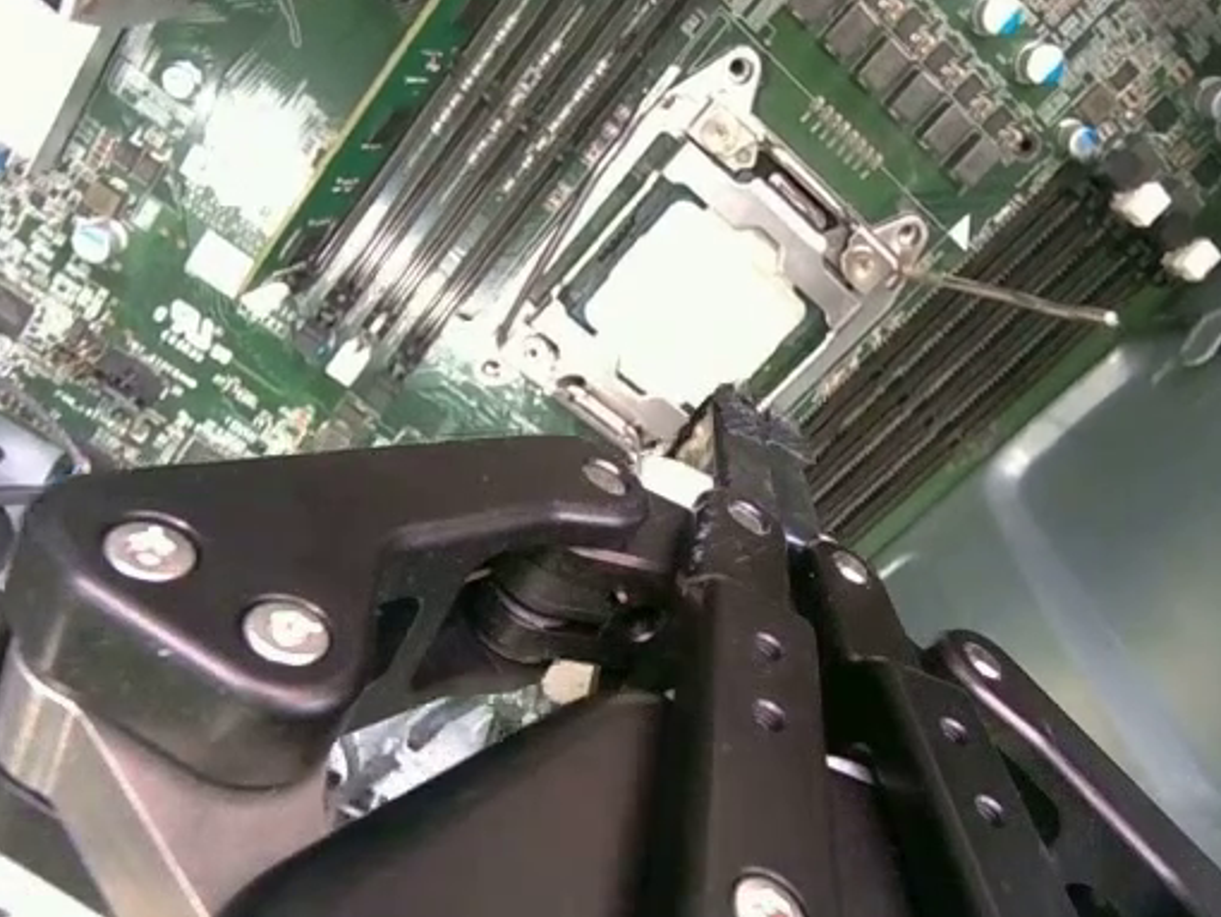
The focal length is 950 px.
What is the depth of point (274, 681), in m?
0.065
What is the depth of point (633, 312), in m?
0.231
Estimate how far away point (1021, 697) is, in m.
0.114
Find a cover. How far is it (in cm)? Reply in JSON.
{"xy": [800, 199], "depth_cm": 22.1}
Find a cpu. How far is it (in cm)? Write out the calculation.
Pixel: (681, 307)
Opposite edges: (626, 377), (763, 239)
Apparent size = sqrt((763 - 626)**2 + (377 - 239)**2) = 194 px
Physical size ~ 4.7 cm
Distance = focal length * physical size / apparent size = 950 * 4.7 / 194 = 23.0 cm
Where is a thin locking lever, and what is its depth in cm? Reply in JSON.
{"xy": [1023, 298], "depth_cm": 23.4}
